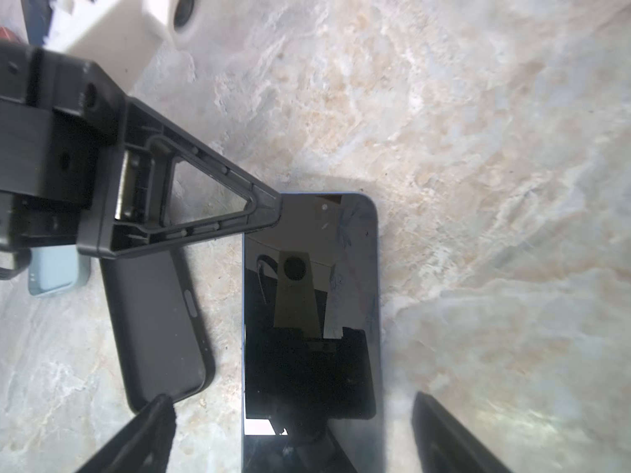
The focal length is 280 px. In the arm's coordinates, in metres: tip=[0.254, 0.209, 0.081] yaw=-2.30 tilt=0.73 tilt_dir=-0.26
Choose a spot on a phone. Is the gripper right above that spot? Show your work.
Phone: at (313, 421)
Spot straight below the gripper: (334, 370)
Gap right in the image ~ -0.011 m
Gap up in the image ~ -0.025 m
Image right, in the arm's axes = (cos(yaw), sin(yaw)) = (cos(-2.30), sin(-2.30)) = (-0.666, -0.746)
Image up, in the arm's axes = (-sin(yaw), cos(yaw)) = (0.746, -0.666)
Move = gap right * image right + gap up * image up = -0.011 * (-0.666, -0.746) + (-0.025) * (0.746, -0.666) = (-0.011, 0.025) m
Target = tip + move = (0.254, 0.209) + (-0.011, 0.025) = (0.243, 0.234) m
Distance to move = sqrt((-0.011)**2 + 0.025**2) = 0.027 m
Lined up (within 0.02 m)? 0.027 >= 0.02, so no
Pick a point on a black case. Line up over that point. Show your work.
Black case: at (157, 324)
Spot straight below the gripper: (334, 370)
Gap right in the image ~ -0.135 m
Gap up in the image ~ 0.019 m
Image right, in the arm's axes = (cos(yaw), sin(yaw)) = (cos(-2.30), sin(-2.30)) = (-0.666, -0.746)
Image up, in the arm's axes = (-sin(yaw), cos(yaw)) = (0.746, -0.666)
Move = gap right * image right + gap up * image up = -0.135 * (-0.666, -0.746) + 0.019 * (0.746, -0.666) = (0.104, 0.088) m
Target = tip + move = (0.254, 0.209) + (0.104, 0.088) = (0.358, 0.297) m
Distance to move = sqrt(0.104**2 + 0.088**2) = 0.136 m
Lined up already (within 0.02 m)? 0.136 >= 0.02, so no
